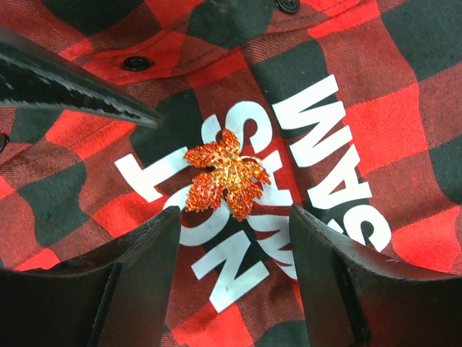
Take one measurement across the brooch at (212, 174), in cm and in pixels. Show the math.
Real size ≈ 4.7 cm
Opposite edges: (188, 150), (250, 212)
Size in the image = √((250 - 188)² + (212 - 150)²) = 88 px
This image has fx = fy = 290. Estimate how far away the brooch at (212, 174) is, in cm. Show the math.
Distance from the camera = focal length · real size / size in the image = 290 · 4.7 / 88 = 15.5 cm
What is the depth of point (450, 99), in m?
0.147
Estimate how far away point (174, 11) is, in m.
0.136
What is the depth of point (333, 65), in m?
0.141
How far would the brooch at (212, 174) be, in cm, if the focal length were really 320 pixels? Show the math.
Distance from the camera = focal length · real size / size in the image = 320 · 4.7 / 88 = 17.1 cm
